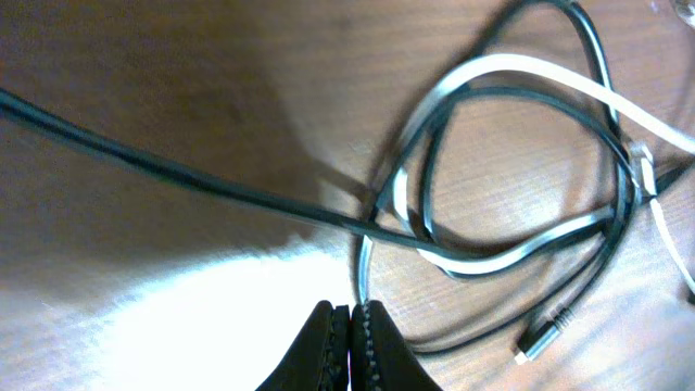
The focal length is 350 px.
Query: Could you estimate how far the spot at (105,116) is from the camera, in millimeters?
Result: Roughly 80 mm
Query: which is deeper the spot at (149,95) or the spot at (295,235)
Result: The spot at (295,235)
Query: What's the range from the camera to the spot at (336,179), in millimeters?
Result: Roughly 109 mm
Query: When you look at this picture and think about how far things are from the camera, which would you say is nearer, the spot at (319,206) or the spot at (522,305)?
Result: The spot at (319,206)
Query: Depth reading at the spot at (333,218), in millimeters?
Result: Roughly 113 mm
